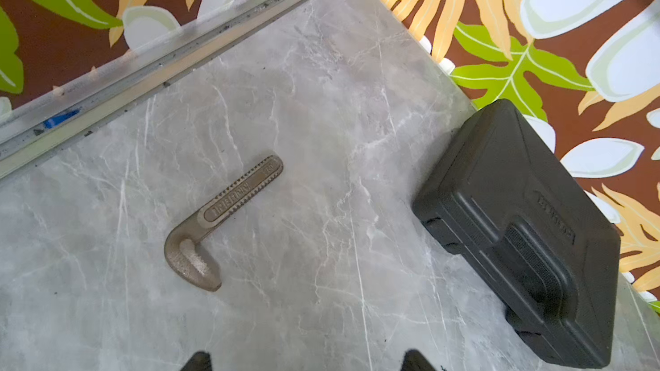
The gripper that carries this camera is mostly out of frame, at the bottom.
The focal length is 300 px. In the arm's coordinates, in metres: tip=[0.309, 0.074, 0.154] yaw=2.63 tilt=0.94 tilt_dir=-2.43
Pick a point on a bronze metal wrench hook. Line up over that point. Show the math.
Bronze metal wrench hook: pixel (184, 259)
Where the gripper would land: (222, 350)
Gap right in the picture ≈ -0.035 m
Gap up in the picture ≈ 0.056 m
Picture right, in the arm's axes = (cos(yaw), sin(yaw)) = (cos(2.63), sin(2.63)) = (-0.872, 0.490)
Picture up, in the arm's axes = (-sin(yaw), cos(yaw)) = (-0.490, -0.872)
Move = gap right × picture right + gap up × picture up = -0.035 × (-0.872, 0.490) + 0.056 × (-0.490, -0.872) = (0.003, -0.066) m
Goal = tip + move = (0.309, 0.074) + (0.003, -0.066) = (0.312, 0.008) m
Length of the move = √(0.003² + (-0.066)²) = 0.066 m
Lined up before moving (within 0.02 m)? 0.066 ≥ 0.02, so no
